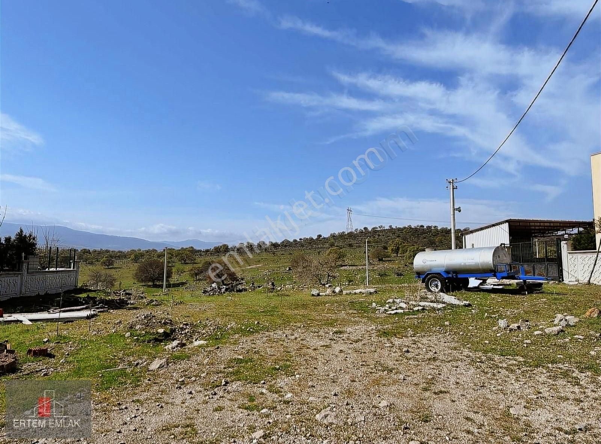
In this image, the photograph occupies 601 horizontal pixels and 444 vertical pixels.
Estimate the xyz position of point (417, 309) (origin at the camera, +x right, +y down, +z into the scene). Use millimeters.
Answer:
(3937, 2948, 12977)

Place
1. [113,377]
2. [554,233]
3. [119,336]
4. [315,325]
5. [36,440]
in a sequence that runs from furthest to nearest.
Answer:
[554,233], [315,325], [119,336], [113,377], [36,440]

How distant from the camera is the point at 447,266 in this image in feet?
58.2

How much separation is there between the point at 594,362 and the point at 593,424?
9.28 ft

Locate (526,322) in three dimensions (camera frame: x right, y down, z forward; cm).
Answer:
(585, 260, 995)

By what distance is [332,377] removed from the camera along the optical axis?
648cm

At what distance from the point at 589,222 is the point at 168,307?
28.8 metres

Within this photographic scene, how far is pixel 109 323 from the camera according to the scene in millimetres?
11805

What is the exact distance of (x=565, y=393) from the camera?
18.1ft

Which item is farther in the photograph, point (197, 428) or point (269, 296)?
point (269, 296)

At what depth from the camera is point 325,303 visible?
16312 mm

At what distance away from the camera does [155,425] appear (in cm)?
470

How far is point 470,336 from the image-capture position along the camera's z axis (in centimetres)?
917

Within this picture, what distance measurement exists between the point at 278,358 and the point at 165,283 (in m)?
19.8

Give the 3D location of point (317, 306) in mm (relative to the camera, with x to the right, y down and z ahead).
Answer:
(713, 3428, 15695)

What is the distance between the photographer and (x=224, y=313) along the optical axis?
45.5ft

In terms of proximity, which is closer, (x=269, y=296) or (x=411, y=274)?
(x=269, y=296)

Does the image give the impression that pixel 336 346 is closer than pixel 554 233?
Yes

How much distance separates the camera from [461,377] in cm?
628

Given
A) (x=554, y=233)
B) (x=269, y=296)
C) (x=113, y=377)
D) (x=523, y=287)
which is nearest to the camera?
(x=113, y=377)

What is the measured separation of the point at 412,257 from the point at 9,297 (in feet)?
109

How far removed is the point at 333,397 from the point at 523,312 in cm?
891

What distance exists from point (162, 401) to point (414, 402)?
11.7 feet
